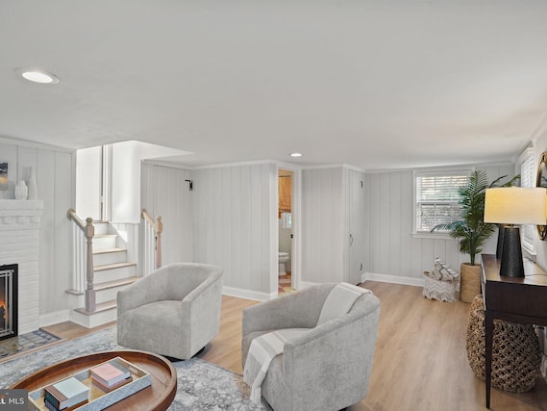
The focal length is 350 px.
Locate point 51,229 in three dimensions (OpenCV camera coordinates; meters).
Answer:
(-2.67, 0.29, 4.13)

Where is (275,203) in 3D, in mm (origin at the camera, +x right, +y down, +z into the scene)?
(27, -29, 5235)

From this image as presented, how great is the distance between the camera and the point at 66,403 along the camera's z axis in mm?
1679

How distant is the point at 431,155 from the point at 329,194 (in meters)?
1.65

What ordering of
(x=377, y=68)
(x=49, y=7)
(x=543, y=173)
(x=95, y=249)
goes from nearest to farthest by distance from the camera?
1. (x=49, y=7)
2. (x=377, y=68)
3. (x=543, y=173)
4. (x=95, y=249)

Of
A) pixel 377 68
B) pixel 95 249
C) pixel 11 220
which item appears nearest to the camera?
pixel 377 68

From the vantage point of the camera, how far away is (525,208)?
2.51m

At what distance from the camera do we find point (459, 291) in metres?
5.66

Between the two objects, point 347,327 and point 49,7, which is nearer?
point 49,7

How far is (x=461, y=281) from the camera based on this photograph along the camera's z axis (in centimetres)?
526

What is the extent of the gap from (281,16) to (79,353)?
3.42 metres

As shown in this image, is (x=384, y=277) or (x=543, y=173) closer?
(x=543, y=173)

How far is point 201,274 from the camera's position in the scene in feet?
11.6

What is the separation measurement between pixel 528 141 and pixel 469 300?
2.49 metres

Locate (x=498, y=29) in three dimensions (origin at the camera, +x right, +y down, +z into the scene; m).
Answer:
(0.91, -0.71, 1.41)

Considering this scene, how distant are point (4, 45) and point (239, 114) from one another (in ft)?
4.80

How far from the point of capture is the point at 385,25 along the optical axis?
139 centimetres

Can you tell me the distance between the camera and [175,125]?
119 inches

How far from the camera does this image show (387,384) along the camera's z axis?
110 inches

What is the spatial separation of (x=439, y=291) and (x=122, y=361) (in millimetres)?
4712

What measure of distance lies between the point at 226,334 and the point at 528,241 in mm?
3582

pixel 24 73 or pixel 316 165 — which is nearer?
pixel 24 73

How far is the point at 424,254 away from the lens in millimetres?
6215
